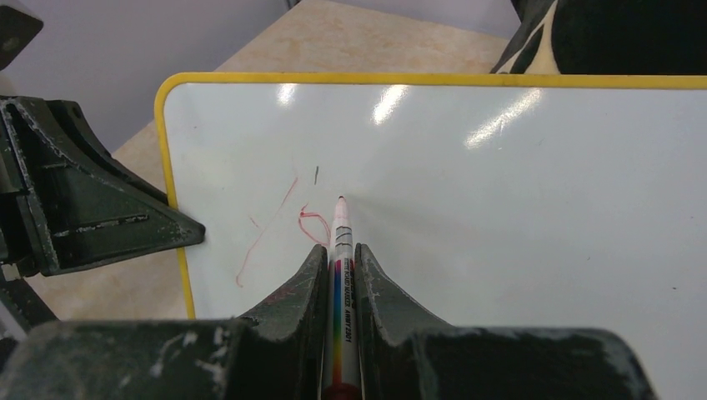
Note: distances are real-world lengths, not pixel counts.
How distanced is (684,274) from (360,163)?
0.578 ft

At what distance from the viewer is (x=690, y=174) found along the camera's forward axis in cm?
16.7

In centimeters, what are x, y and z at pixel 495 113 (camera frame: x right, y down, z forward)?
(7.1, -4.4, 17.9)

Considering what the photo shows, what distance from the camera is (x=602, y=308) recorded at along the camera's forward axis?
19.8cm

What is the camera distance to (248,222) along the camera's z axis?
9.28 inches

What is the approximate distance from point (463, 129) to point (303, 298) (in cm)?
13.4

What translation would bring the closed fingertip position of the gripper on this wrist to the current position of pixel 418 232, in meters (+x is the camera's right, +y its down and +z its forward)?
(0.041, -0.003, 0.061)

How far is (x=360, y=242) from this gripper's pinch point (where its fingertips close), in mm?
72

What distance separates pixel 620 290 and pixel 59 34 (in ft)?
2.29

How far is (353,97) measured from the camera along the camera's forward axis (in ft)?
0.64

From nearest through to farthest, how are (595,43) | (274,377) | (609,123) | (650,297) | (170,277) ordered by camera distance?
(274,377) → (609,123) → (650,297) → (595,43) → (170,277)

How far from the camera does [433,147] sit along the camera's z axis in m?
0.19

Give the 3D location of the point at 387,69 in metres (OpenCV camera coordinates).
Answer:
(0.055, -0.218, 0.591)

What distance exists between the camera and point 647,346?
0.650 ft

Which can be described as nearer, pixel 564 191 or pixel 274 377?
pixel 274 377

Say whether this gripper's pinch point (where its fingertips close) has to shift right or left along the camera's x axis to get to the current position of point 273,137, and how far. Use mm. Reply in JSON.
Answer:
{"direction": "left", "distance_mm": 43}

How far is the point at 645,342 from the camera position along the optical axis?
197mm

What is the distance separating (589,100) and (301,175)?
0.502 ft

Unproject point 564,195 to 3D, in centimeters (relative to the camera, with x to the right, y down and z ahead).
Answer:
(10.8, -0.4, 18.4)

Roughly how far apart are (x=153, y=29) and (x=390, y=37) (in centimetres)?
40.4

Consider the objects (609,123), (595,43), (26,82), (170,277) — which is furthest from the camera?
(26,82)

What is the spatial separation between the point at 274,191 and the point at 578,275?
0.18m

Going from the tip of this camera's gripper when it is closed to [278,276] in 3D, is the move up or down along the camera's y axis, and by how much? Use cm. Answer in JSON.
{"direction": "down", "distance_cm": 2.9}

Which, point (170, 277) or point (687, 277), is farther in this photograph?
point (170, 277)

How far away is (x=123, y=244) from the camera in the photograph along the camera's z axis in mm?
224

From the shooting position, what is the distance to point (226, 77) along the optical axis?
206mm

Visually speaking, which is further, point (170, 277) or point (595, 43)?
point (170, 277)
